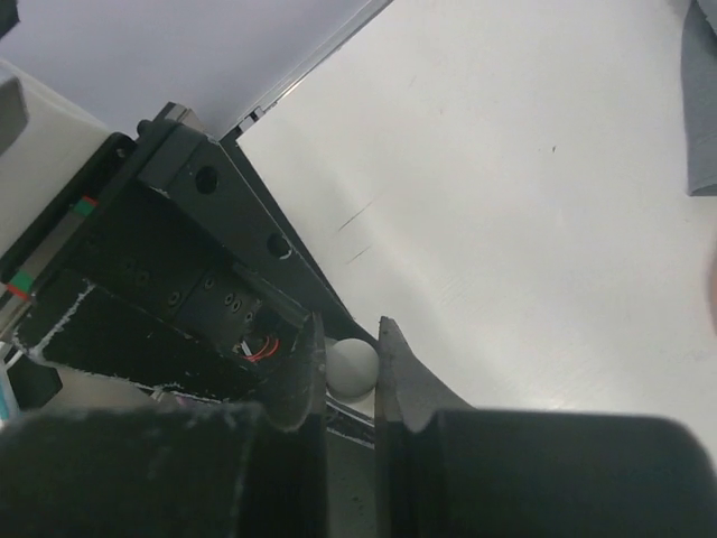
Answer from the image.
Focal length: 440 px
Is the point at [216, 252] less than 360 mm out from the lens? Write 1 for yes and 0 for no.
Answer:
1
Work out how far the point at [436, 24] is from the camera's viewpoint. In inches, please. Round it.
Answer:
21
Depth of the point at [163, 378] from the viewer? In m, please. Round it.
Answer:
0.12
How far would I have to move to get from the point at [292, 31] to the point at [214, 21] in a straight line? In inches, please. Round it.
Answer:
4
